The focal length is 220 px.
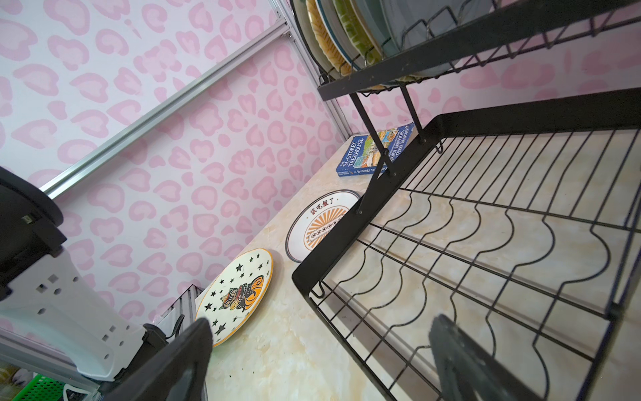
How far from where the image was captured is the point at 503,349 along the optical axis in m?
0.213

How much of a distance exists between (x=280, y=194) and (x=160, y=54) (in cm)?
48.6

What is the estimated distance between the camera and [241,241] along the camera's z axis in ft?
2.490

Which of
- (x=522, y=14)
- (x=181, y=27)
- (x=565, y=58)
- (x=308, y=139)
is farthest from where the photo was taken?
(x=308, y=139)

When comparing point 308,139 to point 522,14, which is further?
point 308,139

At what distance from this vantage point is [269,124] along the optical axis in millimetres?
748

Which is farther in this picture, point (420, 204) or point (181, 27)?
point (181, 27)

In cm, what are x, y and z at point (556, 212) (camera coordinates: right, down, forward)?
(28.0, 1.1, 26.4)

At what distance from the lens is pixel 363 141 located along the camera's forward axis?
2.132 ft

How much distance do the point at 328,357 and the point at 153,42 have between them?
0.764 metres

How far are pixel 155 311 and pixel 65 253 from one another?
1.753 feet

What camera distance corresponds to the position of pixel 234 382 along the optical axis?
361mm

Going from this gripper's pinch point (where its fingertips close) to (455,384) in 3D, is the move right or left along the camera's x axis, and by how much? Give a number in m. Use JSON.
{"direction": "right", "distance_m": 0.049}

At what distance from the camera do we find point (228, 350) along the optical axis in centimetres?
41.8

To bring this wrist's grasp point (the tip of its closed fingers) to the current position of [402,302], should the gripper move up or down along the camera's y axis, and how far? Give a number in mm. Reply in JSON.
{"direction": "down", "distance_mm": 74}

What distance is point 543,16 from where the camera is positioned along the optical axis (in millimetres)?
113

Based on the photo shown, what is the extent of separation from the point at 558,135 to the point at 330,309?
41.1cm

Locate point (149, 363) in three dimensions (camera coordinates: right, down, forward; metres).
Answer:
(-0.053, 0.047, 0.070)

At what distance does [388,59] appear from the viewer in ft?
0.633

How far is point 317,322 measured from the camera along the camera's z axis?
35.4 centimetres

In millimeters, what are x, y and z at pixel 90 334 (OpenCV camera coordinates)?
(-273, 149, 268)

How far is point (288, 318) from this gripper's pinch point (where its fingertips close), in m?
0.333

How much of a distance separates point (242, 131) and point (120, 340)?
1.828 ft

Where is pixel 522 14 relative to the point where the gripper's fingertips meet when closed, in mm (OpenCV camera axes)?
(109, -142, 24)

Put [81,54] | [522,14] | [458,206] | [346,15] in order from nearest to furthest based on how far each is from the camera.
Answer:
[522,14] → [346,15] → [458,206] → [81,54]

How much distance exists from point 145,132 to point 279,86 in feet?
1.335

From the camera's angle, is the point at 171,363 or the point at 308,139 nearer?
the point at 171,363
